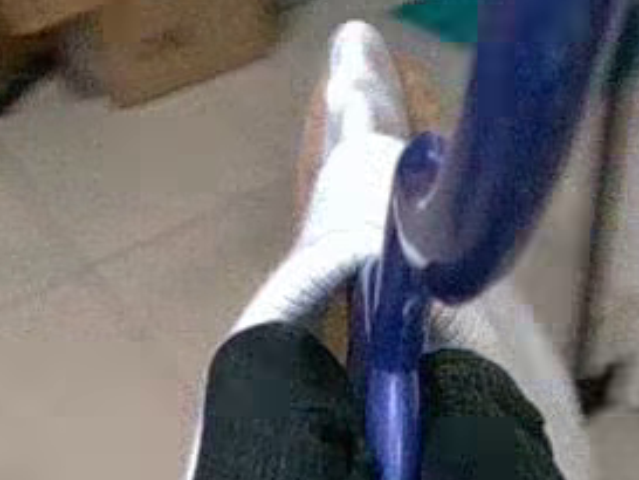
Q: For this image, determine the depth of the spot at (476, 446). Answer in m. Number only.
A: 0.07
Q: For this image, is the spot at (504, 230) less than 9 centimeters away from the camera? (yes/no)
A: Yes
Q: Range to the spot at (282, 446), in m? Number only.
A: 0.07
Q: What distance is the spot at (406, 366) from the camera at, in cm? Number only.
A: 8
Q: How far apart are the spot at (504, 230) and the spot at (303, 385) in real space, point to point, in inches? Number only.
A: 1
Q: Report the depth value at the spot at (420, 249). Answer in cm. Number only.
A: 6
